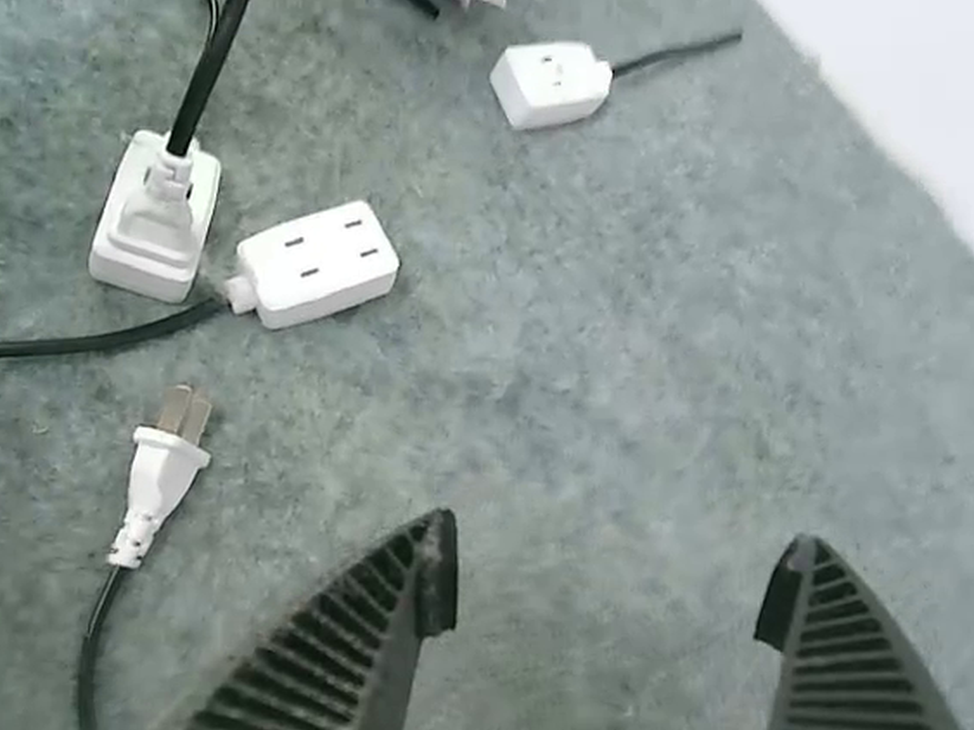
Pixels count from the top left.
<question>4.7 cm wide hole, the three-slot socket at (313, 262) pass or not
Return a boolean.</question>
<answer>True</answer>
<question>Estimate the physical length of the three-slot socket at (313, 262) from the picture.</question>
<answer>5.0 cm or so.</answer>
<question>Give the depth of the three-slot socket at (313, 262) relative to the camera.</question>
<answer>It's 25.9 cm away.</answer>
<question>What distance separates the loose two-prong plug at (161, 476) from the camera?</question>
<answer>Maybe 22.1 cm.</answer>
